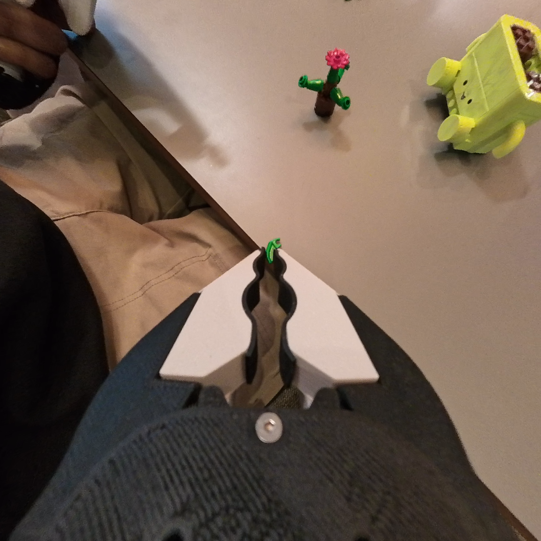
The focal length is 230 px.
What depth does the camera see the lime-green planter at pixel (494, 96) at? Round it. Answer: 14 cm
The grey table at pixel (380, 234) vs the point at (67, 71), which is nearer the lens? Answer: the grey table at pixel (380, 234)
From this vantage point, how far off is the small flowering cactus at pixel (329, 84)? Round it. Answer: 16 cm
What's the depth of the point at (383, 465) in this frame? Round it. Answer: 4 cm
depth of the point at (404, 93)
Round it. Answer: 19 cm
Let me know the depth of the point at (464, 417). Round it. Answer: 14 cm
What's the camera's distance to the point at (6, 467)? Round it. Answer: 13 cm
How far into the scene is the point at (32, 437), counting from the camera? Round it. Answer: 13 cm
